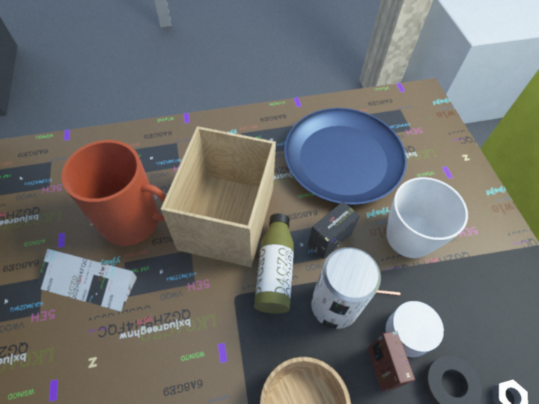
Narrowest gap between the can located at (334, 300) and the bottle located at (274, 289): 3 cm
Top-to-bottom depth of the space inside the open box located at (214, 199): 12 cm
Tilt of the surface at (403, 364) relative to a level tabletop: 0 degrees
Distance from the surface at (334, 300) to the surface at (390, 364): 10 cm
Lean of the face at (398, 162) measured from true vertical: 55 degrees
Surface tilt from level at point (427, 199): 82 degrees
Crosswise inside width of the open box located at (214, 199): 11 cm
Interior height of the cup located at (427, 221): 8 cm
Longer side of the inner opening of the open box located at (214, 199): 13 cm
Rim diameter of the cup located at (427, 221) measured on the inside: 9 cm
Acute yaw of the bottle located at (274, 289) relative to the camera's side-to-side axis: 85 degrees
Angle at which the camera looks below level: 58 degrees
